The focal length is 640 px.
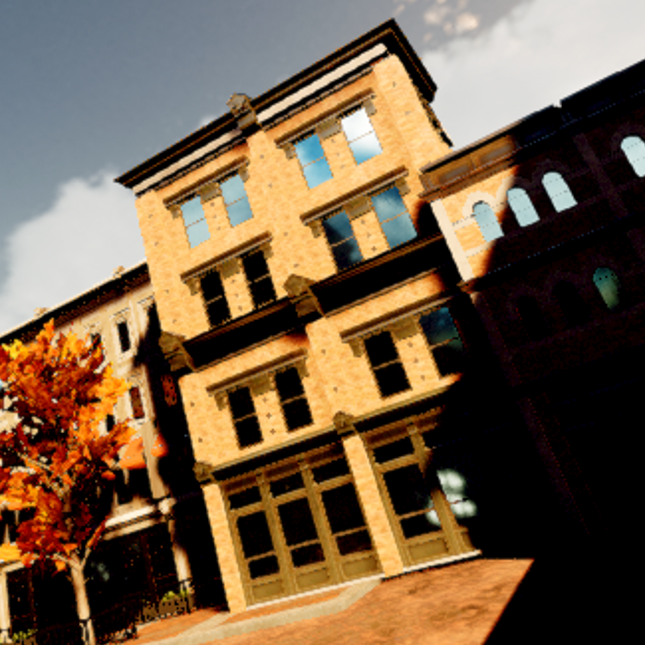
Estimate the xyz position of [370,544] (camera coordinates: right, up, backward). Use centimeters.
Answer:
(121, -588, -1902)

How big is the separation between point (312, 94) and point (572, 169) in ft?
28.4

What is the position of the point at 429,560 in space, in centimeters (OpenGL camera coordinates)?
(267, -594, -1818)

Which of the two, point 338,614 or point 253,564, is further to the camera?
point 253,564

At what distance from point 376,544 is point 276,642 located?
435 cm

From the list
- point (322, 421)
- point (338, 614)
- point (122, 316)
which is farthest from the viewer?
point (122, 316)

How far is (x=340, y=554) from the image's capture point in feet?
63.5

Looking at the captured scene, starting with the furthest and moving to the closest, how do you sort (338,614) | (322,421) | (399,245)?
(322,421) > (399,245) > (338,614)

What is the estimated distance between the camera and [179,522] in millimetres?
26178

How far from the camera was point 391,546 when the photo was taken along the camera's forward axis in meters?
18.4

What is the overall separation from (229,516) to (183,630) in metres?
3.24

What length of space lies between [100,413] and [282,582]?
7.93m

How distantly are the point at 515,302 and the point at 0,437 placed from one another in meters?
16.0

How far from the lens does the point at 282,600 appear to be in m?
19.6

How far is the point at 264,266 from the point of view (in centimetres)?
2111

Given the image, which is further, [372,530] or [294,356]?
[294,356]

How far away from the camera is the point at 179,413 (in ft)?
87.3

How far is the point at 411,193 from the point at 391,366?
5.16m

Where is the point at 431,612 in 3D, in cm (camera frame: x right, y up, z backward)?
(198, -531, -1349)

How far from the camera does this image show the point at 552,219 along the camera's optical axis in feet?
55.3

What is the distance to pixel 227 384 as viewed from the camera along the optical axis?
21.1 meters

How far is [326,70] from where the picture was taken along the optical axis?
66.5ft

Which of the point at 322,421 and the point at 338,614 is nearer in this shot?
the point at 338,614
